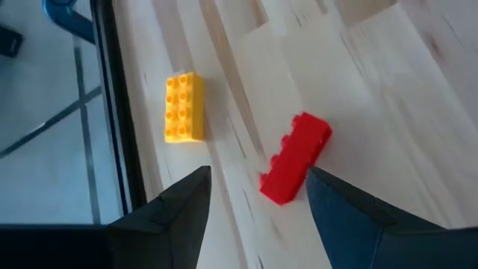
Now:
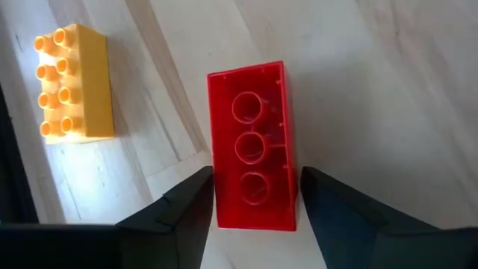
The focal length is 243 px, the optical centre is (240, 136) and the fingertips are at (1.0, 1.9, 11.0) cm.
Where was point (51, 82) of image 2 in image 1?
[174, 105]
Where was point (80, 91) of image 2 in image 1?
[190, 111]
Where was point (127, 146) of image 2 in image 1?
[211, 147]
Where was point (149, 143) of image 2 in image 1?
[226, 146]
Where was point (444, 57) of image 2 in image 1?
[411, 113]
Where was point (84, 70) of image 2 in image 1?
[194, 99]
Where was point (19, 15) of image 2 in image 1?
[148, 63]
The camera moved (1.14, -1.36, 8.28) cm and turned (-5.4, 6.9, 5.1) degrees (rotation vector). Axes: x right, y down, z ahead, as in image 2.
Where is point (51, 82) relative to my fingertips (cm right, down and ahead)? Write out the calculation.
Same point in image 1: (174, 105)
Lens distortion: small
With the camera's turn undone = (174, 105) rotated by (5.4, -6.9, -5.1) degrees = (136, 87)
Shift in x = 136 − 51 = 85 px
Pixels from centre = 136 − 240 = -104 px
Depth = (focal length × move right − pixels from centre × move ahead) ÷ shift = (243 × 1.14 − (-104) × 8.28) ÷ 85 = (277.02 − (-861.12)) ÷ 85 = 1138.14 ÷ 85 = 13.4 cm
Right of the camera ≈ -10.6 cm
Down from the camera ≈ -3.0 cm
Offset = (right, down, depth) − fingertips = (-10.6, -3.0, 13.4) − (1.0, 1.9, 11.0) = (-11.6, -4.9, 2.4) cm
Between the fingers? no
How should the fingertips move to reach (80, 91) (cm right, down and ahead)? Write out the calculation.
Same point in image 1: (190, 111)
Lens distortion: small
With the camera's turn undone = (190, 111) rotated by (5.4, -6.9, -5.1) degrees = (154, 92)
Shift in x = 154 − 80 = 74 px
Pixels from centre = 154 − 240 = -86 px
Depth = (focal length × move right − pixels from centre × move ahead) ÷ shift = (243 × 1.14 − (-86) × 8.28) ÷ 74 = (277.02 − (-712.08)) ÷ 74 = 989.1 ÷ 74 = 13.4 cm
Right of the camera ≈ -9.0 cm
Down from the camera ≈ -2.5 cm
Offset = (right, down, depth) − fingertips = (-9.0, -2.5, 13.4) − (1.0, 1.9, 11.0) = (-10.0, -4.4, 2.4) cm
Between the fingers? no
